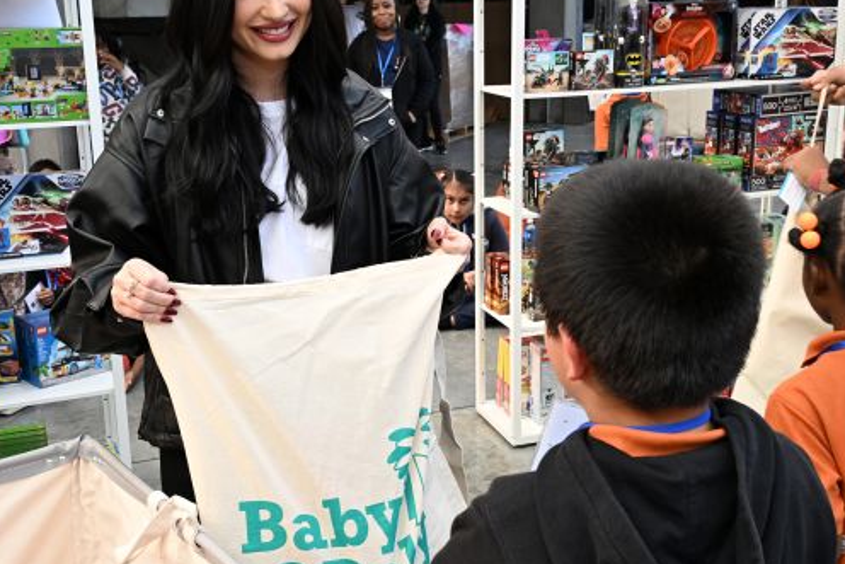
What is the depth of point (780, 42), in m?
3.857
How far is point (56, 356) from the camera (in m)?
3.203
